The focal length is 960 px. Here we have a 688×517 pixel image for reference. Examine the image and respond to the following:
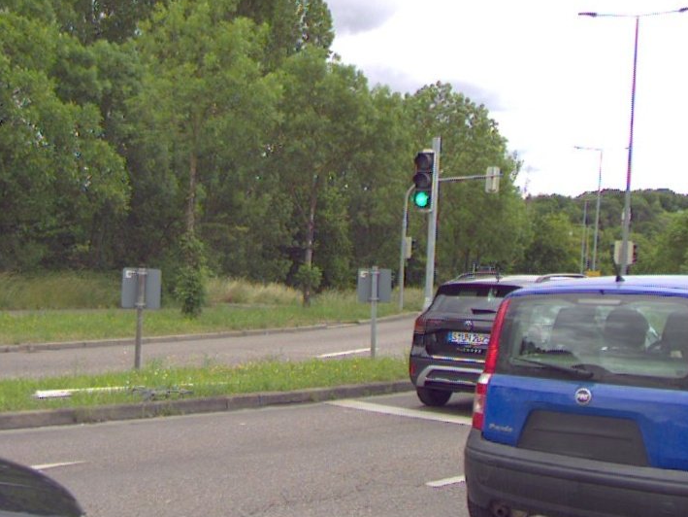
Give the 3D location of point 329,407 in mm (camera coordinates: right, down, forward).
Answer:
(-189, 1599, 10830)

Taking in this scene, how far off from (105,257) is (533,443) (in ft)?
107

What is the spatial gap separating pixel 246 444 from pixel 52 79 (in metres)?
27.8

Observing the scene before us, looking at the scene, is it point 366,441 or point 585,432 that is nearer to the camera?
point 585,432

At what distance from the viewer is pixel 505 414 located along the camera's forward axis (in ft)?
17.5

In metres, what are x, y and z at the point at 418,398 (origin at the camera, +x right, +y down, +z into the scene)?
(0.82, 1.57, 11.56)

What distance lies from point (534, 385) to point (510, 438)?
0.29 m

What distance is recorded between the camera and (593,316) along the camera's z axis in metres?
6.13

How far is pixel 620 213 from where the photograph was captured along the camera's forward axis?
1570 inches

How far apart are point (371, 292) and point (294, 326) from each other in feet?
35.6

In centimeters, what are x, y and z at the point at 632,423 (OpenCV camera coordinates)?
(133, 75, 492)

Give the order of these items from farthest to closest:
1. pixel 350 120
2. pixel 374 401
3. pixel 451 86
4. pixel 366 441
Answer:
pixel 451 86
pixel 350 120
pixel 374 401
pixel 366 441

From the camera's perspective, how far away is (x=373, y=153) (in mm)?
35615

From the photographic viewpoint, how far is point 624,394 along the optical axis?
196 inches

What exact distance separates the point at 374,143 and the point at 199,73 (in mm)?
12003

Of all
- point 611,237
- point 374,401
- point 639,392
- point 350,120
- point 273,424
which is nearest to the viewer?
point 639,392

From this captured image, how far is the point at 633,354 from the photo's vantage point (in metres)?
5.10

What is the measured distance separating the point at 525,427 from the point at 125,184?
1226 inches

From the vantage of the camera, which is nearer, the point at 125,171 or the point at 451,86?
the point at 125,171

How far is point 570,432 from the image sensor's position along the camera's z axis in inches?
202

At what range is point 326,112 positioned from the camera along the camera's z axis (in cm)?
3733

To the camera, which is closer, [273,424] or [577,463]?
[577,463]

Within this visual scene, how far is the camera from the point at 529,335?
538cm
